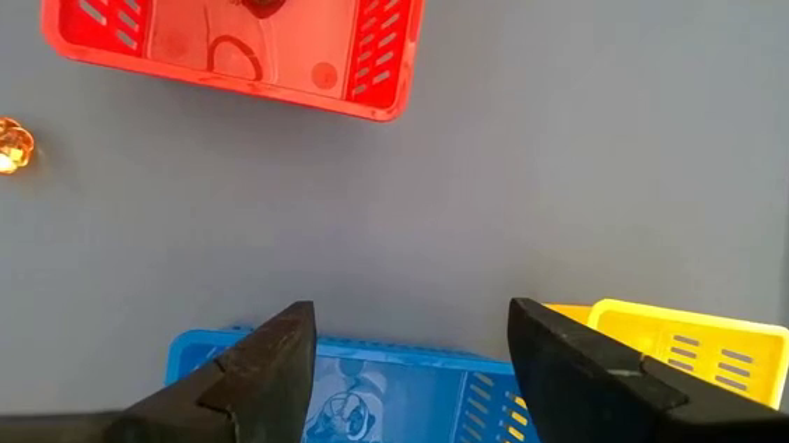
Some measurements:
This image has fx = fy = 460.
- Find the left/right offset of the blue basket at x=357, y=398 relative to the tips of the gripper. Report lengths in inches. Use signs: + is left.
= 0.6
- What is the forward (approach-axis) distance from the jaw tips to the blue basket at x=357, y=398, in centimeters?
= 8.7
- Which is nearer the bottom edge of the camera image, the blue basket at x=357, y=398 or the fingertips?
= the blue basket at x=357, y=398
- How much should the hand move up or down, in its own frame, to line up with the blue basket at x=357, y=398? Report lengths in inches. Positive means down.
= 3.6
